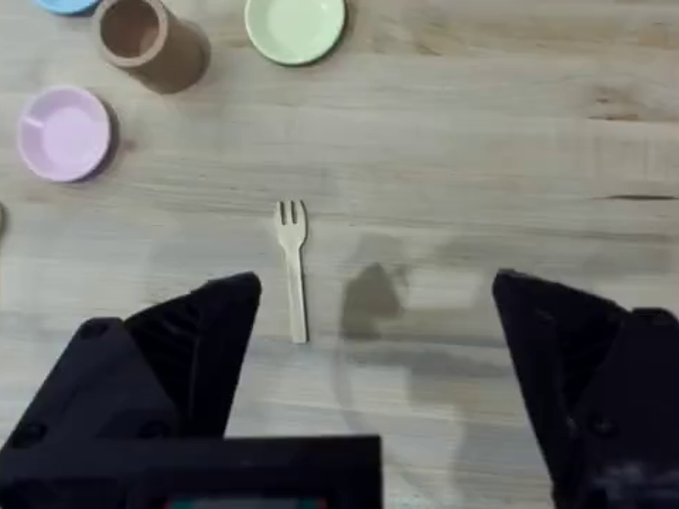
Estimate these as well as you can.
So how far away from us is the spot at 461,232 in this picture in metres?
0.393 metres
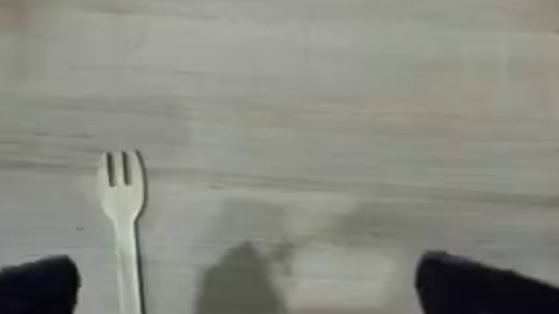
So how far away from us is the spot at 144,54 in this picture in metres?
0.414 metres
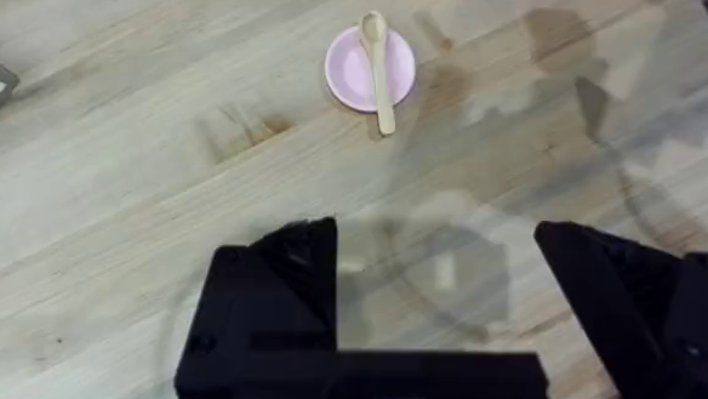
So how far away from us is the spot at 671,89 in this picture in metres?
0.414 metres
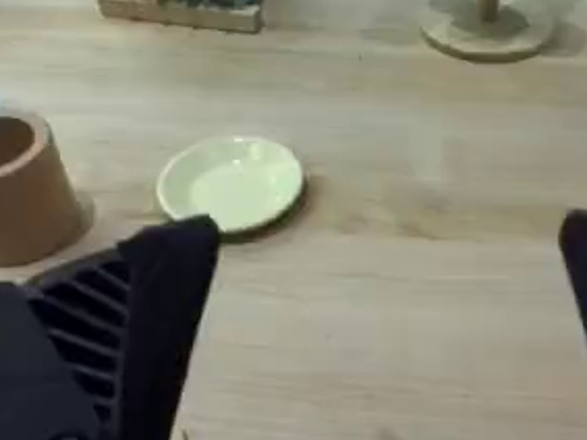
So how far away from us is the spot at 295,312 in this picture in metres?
0.368 metres
